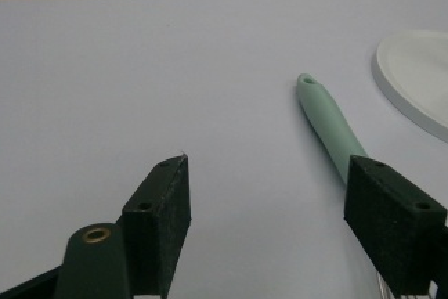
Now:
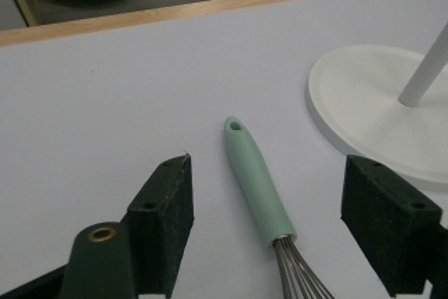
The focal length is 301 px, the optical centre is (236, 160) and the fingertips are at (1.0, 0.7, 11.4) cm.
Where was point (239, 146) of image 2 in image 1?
[314, 95]
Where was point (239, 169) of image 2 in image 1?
[316, 115]
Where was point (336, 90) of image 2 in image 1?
[405, 66]
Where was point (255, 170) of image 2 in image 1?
[333, 116]
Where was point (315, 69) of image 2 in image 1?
[383, 46]
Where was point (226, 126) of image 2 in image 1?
[299, 81]
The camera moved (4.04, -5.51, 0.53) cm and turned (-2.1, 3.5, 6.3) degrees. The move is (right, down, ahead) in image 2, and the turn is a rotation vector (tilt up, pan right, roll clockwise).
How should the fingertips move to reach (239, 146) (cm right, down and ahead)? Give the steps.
Match in image 1: (314, 95)
Lens distortion: small
With the camera's turn undone = (314, 95) rotated by (2.1, -3.5, -6.3) degrees = (287, 77)
Parallax in y = 77 − 146 = -69 px
Pixels from centre = 77 − 160 = -83 px
Depth = (focal length × move down − pixels from centre × move ahead) / parallax = (301 × (-5.51) − (-83) × 0.53) / (-69) = (-1658.51 − (-43.99)) / (-69) = -1614.52 / (-69) = 23.4 cm
Right of the camera = (x − centre x) × depth / focal length = (239 − 236) × 23.4 / 301 = 0.2 cm
Down from the camera = (y − centre y) × depth / focal length = (146 − 160) × 23.4 / 301 = -1.1 cm
From the fingertips = (right, down, depth) − fingertips = (0.2, -1.1, 23.4) − (1.0, 0.7, 11.4) = (-0.8, -1.8, 12.0) cm
Between the fingers? no
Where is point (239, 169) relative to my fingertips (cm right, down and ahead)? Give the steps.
Match in image 1: (316, 115)
Lens distortion: small
With the camera's turn undone = (316, 115) rotated by (2.1, -3.5, -6.3) degrees = (291, 97)
Parallax in y = 97 − 169 = -72 px
Pixels from centre = 97 − 160 = -63 px
Depth = (focal length × move down − pixels from centre × move ahead) / parallax = (301 × (-5.51) − (-63) × 0.53) / (-72) = (-1658.51 − (-33.39)) / (-72) = -1625.12 / (-72) = 22.6 cm
Right of the camera = (x − centre x) × depth / focal length = (239 − 236) × 22.6 / 301 = 0.2 cm
Down from the camera = (y − centre y) × depth / focal length = (169 − 160) × 22.6 / 301 = 0.7 cm
From the fingertips = (right, down, depth) − fingertips = (0.2, 0.7, 22.6) − (1.0, 0.7, 11.4) = (-0.8, 0.0, 11.2) cm
Between the fingers? no
